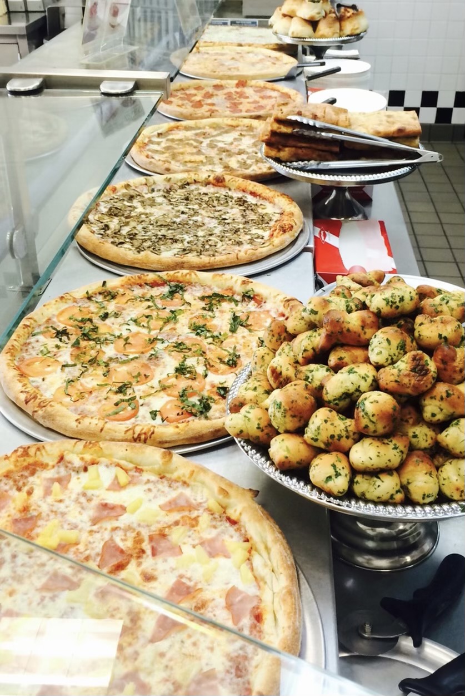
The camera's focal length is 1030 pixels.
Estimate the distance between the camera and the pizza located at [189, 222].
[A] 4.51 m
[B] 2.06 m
[B]
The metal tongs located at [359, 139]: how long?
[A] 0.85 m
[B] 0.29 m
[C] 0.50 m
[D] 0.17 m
[B]
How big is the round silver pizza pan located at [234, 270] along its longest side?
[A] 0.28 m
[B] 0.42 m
[B]
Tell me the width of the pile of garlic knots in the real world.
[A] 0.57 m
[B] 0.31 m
[B]
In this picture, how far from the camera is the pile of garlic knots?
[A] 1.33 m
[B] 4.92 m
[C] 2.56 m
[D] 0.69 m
[A]
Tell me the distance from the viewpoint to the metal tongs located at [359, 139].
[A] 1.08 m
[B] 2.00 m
[B]
